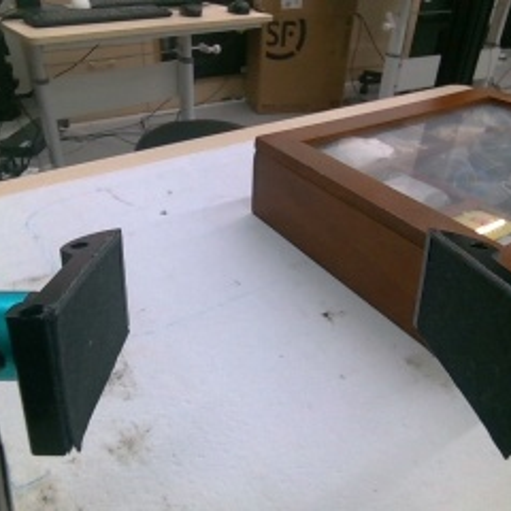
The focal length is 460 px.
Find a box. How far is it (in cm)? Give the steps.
Location: (297, 73)
Edge pixels: (248, 56), (348, 56)
Size in the image = 348 − 248 = 100 px
True size ≈ 59.8 cm
Depth = focal length × true size ÷ size in the image = 460 × 59.8 ÷ 100 = 275.1 cm
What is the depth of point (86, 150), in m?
2.22
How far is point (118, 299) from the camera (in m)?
0.11
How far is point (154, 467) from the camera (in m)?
0.18
